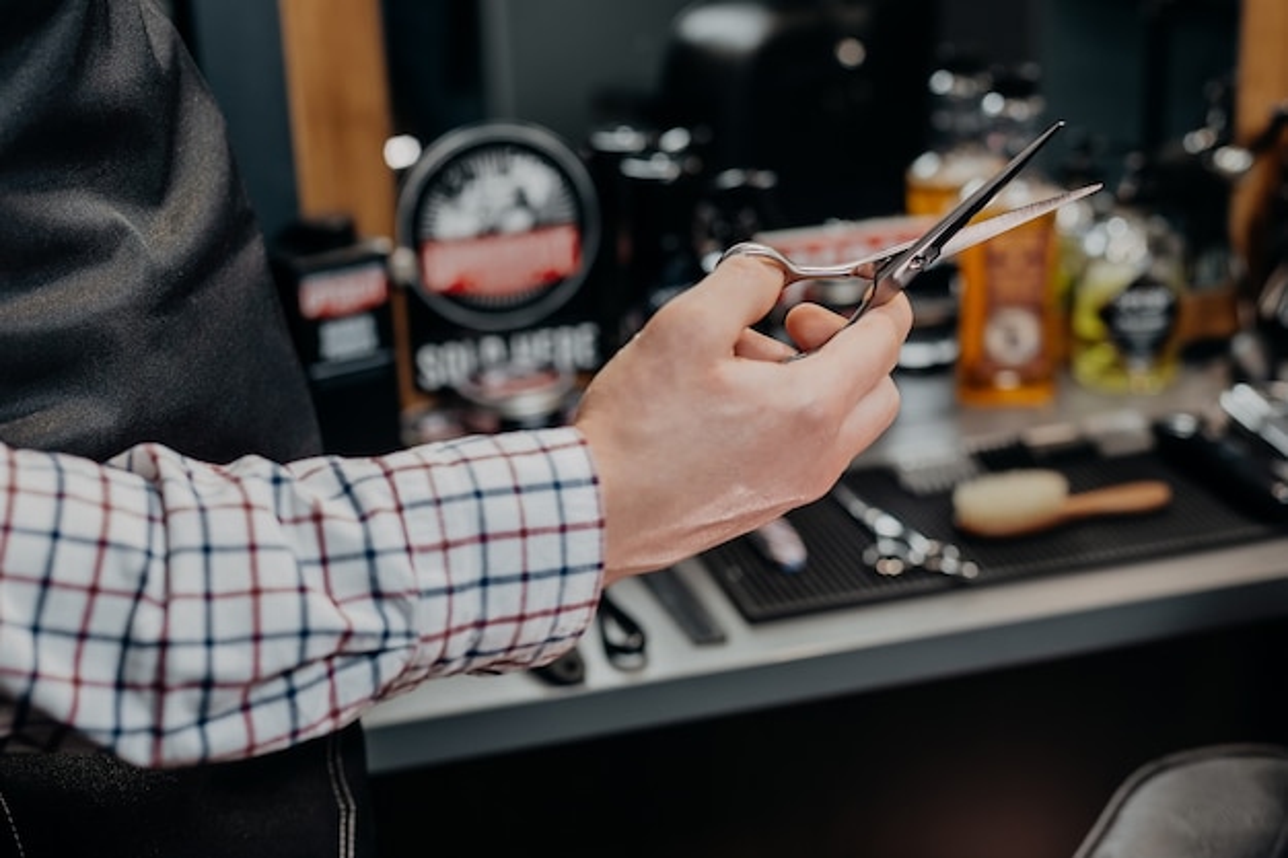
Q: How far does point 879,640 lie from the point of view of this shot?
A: 1.32 m.
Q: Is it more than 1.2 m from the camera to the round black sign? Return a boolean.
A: True
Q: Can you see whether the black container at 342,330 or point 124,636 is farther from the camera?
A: The black container at 342,330.
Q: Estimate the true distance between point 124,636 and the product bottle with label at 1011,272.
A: 0.82 m.
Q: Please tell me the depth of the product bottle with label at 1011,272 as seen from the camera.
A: 1.61 m.
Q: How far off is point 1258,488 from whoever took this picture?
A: 1.44 m.
